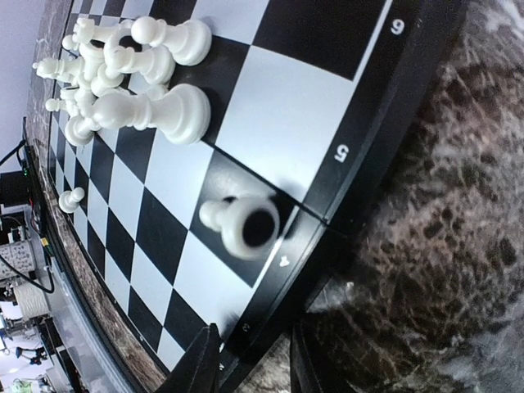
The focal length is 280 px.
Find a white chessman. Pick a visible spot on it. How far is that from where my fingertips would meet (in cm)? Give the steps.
Where the fingertips would meet: pixel (255, 339), depth ≈ 9.4 cm
White chessman: pixel (246, 221), depth ≈ 7.9 cm
Ahead = object depth - fingertip depth = 7.9 - 9.4 = -1.5 cm
Right of the fingertips ≈ -0.2 cm
Down from the fingertips ≈ -4.5 cm
Straight-line distance = √(ahead² + right² + down²) = √((-1.5)² + (-0.2)² + (-4.5)²) = 4.7 cm
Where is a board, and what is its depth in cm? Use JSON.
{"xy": [290, 82], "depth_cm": 7.9}
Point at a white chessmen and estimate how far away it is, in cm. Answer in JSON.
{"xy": [70, 200], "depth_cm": 19.6}
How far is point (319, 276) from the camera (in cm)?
8.3
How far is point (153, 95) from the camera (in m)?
0.114
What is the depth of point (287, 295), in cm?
8.8
